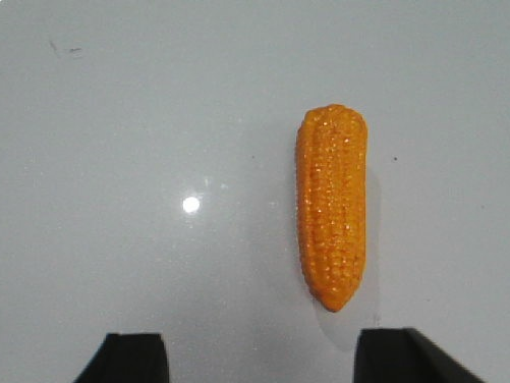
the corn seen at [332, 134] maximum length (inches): 5.1
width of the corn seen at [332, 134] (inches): 1.5
